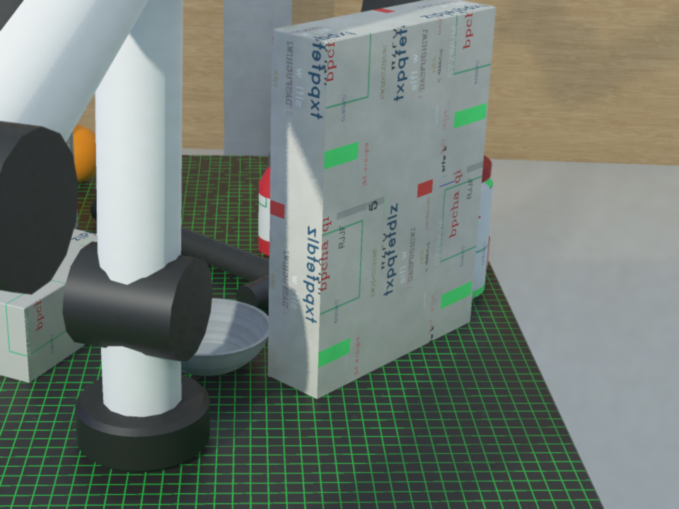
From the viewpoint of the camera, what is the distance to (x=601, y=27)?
3.567 meters

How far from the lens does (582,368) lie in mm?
2468

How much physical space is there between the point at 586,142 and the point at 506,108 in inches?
10.67

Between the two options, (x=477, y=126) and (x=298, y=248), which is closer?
(x=298, y=248)

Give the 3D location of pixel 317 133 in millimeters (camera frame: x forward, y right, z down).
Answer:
(867, -16, -86)

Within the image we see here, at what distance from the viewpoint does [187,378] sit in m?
0.896

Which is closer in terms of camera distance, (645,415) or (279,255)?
(279,255)

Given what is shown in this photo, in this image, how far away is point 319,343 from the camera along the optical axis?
36.44 inches

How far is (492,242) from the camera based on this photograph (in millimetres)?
3087

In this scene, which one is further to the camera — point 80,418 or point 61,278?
point 61,278

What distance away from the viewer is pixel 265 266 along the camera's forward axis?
112.2 centimetres

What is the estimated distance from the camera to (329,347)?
0.937 meters

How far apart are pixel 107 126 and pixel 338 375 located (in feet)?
0.956

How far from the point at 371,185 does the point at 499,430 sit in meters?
0.207

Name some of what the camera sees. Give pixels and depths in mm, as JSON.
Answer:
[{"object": "box", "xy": [374, 186], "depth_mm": 922}]

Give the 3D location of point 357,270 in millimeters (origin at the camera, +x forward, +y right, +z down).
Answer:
(936, 14, 12)

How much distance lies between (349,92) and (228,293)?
313 mm

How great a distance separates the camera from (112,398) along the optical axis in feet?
2.769
